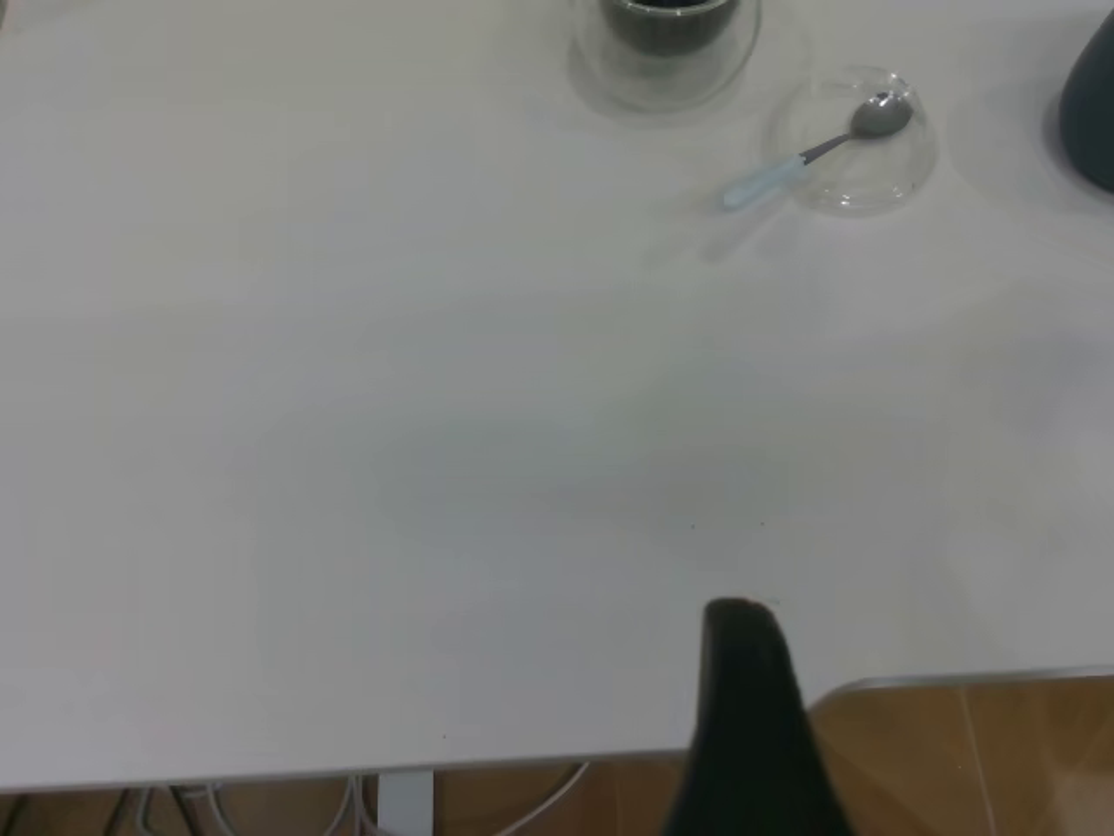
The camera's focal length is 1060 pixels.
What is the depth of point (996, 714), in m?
1.29
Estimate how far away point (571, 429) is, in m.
0.51
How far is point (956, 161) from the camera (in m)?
0.57
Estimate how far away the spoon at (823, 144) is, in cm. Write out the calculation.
Real span ~ 11.5 cm
Endpoints: (723, 195), (907, 103)
Span in the image = sqrt((907 - 723)**2 + (195 - 103)**2) = 206 px
Distance = focal length * real span / span in the image = 1060 * 11.5 / 206 = 59.2 cm
